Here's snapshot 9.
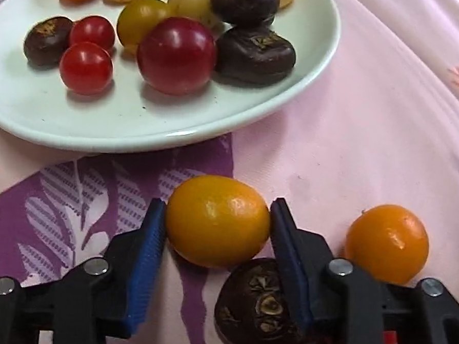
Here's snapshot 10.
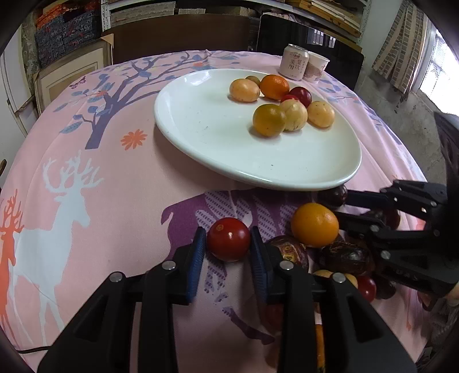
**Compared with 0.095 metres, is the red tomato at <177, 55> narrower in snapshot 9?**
Yes.

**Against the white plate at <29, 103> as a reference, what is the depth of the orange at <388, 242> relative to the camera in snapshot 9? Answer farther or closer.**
Closer.

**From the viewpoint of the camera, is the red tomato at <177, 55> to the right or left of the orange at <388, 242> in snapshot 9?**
Left.

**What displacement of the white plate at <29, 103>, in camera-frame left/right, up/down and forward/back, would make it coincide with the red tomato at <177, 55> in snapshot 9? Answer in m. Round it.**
Right 0.09 metres / up 0.02 metres / back 0.01 metres.

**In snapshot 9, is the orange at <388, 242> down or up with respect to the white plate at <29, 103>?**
Down.

